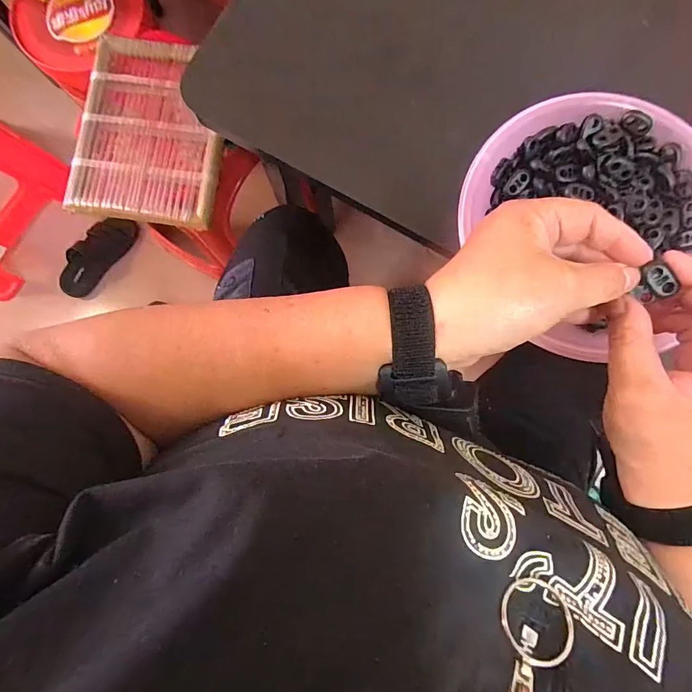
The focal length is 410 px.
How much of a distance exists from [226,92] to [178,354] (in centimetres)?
25.1

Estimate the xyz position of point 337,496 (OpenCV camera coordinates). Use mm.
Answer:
(-3, 53, 143)

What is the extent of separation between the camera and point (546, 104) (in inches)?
11.78

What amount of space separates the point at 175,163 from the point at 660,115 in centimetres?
62.4

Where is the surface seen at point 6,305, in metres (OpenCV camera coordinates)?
(-0.875, -0.104, 1.056)

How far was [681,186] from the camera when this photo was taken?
1.006 feet

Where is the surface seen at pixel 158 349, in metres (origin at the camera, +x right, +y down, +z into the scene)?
(-0.097, 0.002, 0.213)

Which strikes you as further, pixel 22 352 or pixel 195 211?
pixel 195 211

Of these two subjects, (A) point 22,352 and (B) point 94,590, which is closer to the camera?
(B) point 94,590

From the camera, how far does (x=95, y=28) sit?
79.8cm

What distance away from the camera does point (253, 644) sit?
112 millimetres

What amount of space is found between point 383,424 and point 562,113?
0.895 feet

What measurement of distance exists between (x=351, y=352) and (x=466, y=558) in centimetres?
10.4

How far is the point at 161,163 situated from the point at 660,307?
2.236 ft

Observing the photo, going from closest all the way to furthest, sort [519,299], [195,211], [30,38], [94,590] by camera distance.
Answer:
[94,590], [519,299], [195,211], [30,38]

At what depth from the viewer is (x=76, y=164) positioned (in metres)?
0.641

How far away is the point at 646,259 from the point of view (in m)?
0.222

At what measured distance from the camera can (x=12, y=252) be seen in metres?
1.012

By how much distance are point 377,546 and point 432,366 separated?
3.73 inches

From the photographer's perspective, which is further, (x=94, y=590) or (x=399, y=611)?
(x=399, y=611)

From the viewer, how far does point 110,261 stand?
107.8cm

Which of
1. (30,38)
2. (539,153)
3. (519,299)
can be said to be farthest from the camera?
(30,38)

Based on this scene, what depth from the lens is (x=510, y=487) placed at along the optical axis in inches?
7.89
